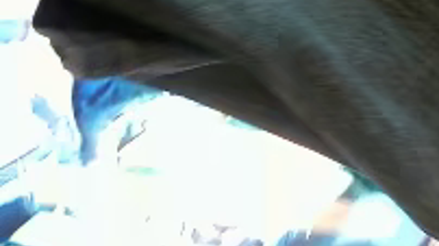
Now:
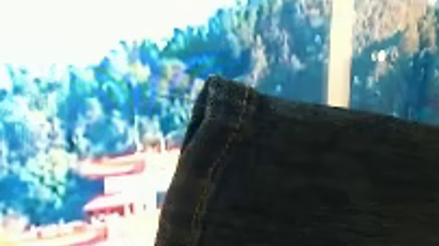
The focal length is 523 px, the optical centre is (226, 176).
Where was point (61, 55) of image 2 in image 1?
out of view
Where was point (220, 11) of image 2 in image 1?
out of view
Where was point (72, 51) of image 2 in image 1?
out of view
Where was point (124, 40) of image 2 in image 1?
out of view
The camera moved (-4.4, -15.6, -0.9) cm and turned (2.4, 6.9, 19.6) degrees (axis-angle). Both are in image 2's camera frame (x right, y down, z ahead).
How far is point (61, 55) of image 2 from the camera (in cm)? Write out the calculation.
In image 1: out of view, so can't triangulate
Depth by eye ~ 18.0 cm
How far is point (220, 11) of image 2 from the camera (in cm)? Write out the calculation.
In image 1: out of view, so can't triangulate
Depth by eye ~ 21.0 cm
